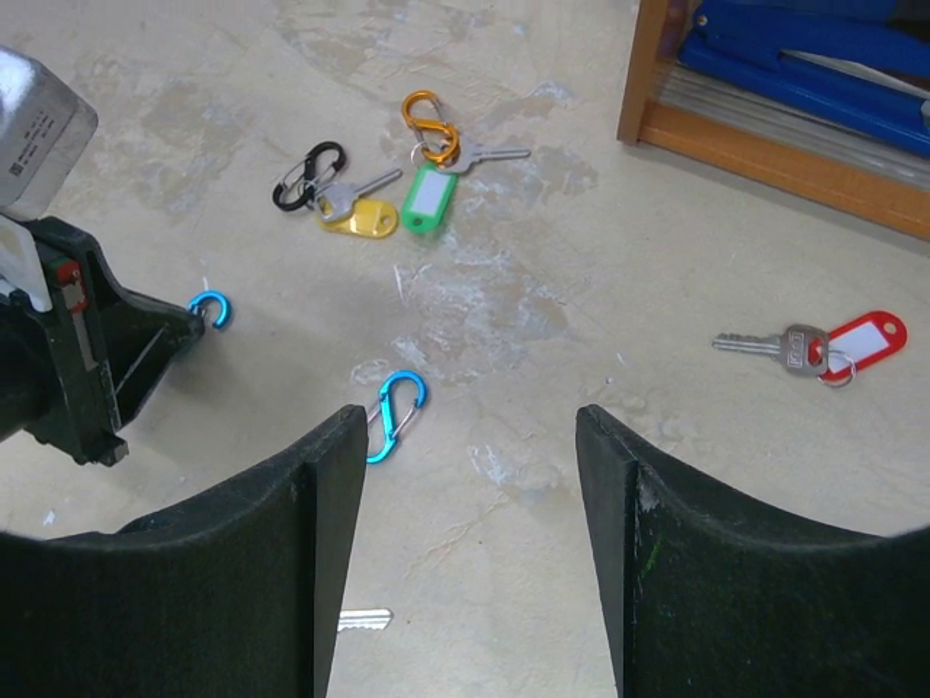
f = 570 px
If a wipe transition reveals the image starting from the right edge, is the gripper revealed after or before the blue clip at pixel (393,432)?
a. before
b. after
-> a. before
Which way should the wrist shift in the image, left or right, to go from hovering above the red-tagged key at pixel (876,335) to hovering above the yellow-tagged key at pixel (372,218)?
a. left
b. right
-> a. left
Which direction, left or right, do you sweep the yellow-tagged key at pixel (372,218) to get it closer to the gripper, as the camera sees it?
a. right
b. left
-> a. right
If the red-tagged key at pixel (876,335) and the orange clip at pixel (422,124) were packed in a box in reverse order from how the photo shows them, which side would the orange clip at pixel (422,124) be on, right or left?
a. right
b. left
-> a. right
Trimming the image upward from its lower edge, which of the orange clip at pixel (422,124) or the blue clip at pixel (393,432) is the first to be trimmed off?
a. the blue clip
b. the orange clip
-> a. the blue clip
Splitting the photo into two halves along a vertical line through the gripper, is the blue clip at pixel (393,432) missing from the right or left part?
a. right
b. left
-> a. right
